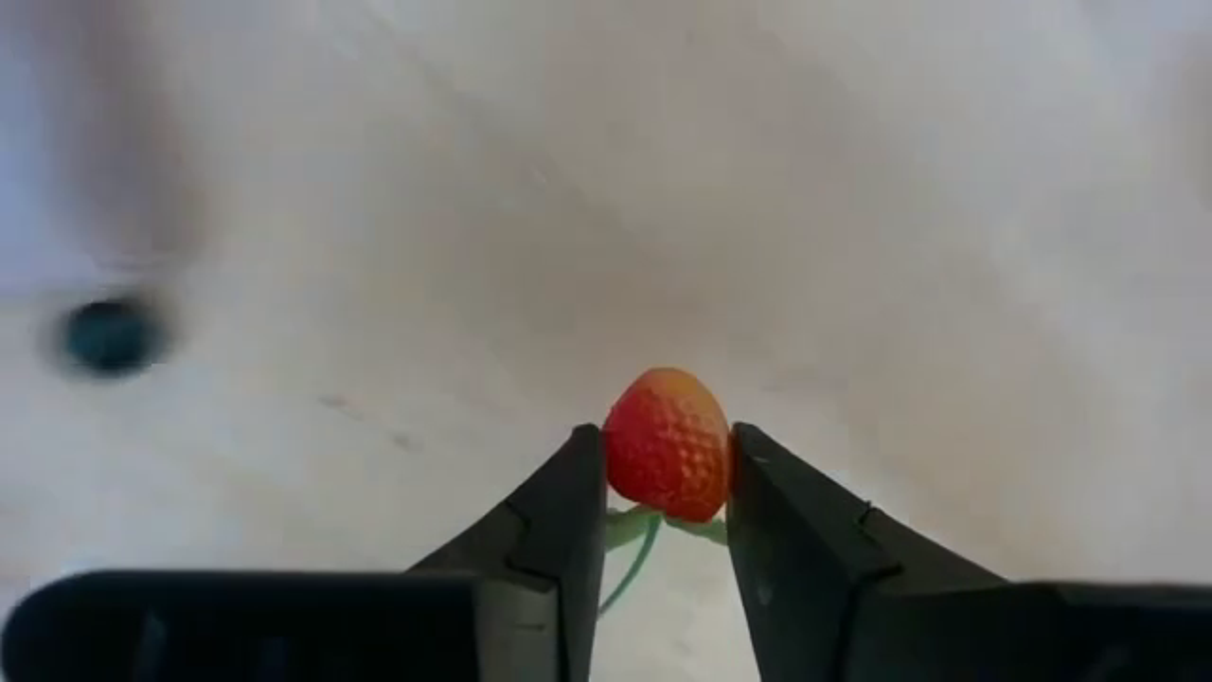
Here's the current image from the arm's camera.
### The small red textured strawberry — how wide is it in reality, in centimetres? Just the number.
2.0

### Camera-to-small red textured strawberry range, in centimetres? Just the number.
9.4

